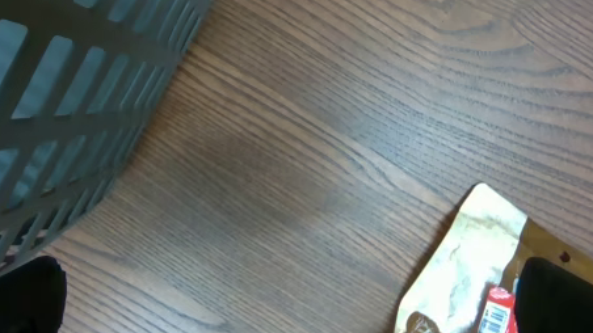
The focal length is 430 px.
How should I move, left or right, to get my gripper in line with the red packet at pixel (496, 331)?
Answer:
Right, I think.
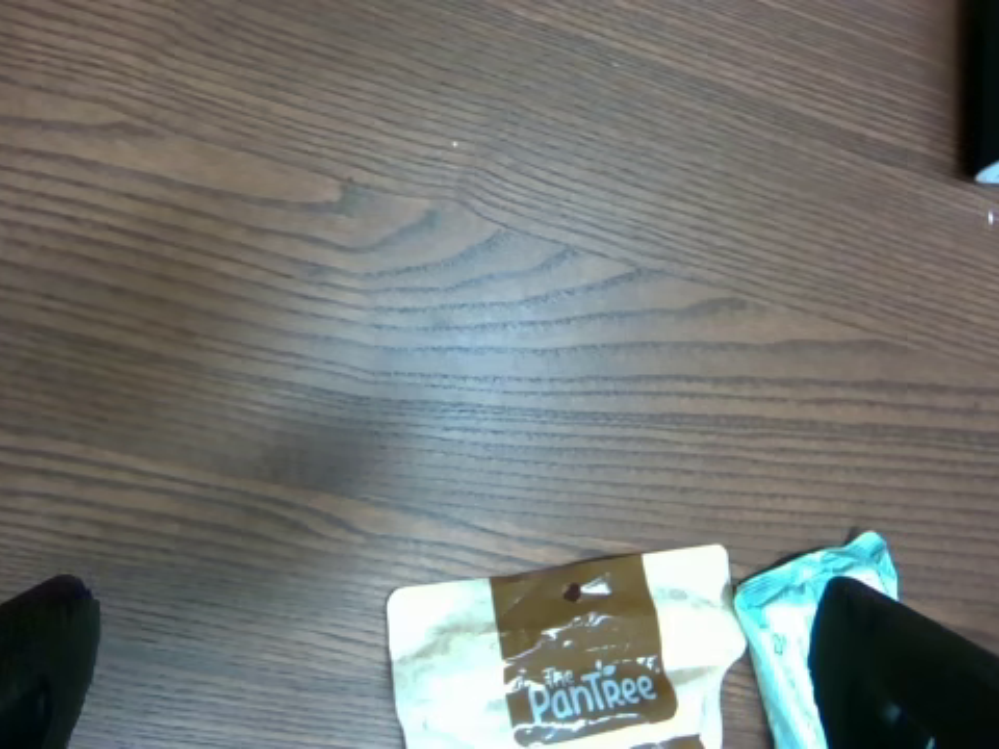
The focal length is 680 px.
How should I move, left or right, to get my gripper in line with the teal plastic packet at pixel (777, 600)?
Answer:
Right, I think.
